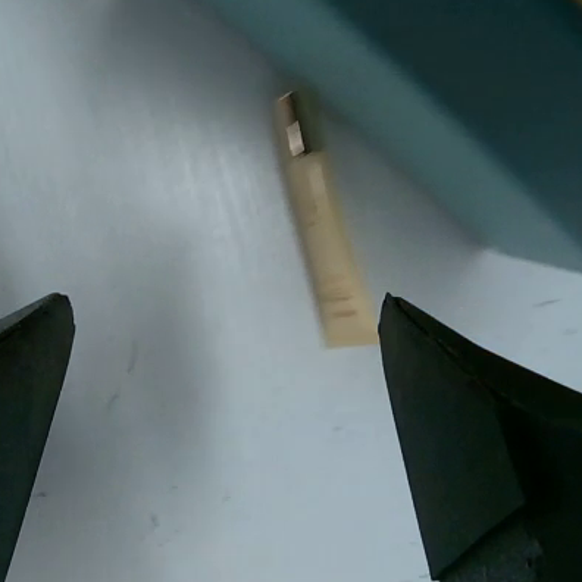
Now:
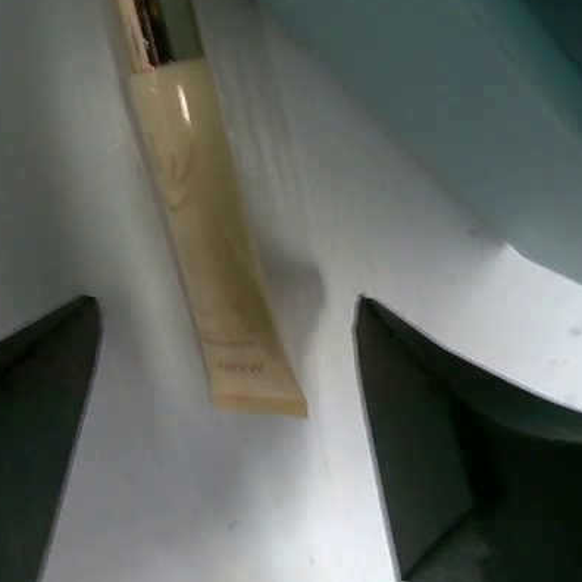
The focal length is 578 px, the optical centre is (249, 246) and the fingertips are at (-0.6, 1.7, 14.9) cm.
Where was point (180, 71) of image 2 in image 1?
[315, 156]
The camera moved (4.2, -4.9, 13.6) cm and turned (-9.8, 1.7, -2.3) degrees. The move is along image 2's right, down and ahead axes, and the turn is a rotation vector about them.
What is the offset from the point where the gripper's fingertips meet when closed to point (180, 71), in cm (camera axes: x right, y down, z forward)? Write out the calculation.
Same point in image 1: (315, 156)
Lens distortion: small
Without the rotation = (315, 156) rotated by (9.8, -1.7, 2.3) degrees = (306, 54)
Disparity in x = 306 - 180 = 126 px
Pixels from centre = 306 - 249 = 57 px
Depth = (focal length * move right - pixels from centre * move ahead) / disparity = (578 * 4.2 - 57 * 13.6) / 126 = (2427.6 - 775.2) / 126 = 1652.4 / 126 = 13.1 cm
Right of the camera = (x - centre x) * depth / focal length = (180 - 249) * 13.1 / 578 = -1.6 cm
Down from the camera = (y - centre y) * depth / focal length = (71 - 246) * 13.1 / 578 = -4.0 cm
From the fingertips = (right, down, depth) - fingertips = (-1.6, -4.0, 13.1) - (-0.6, 1.7, 14.9) = (-1.0, -5.7, -1.8) cm
Between the fingers? no
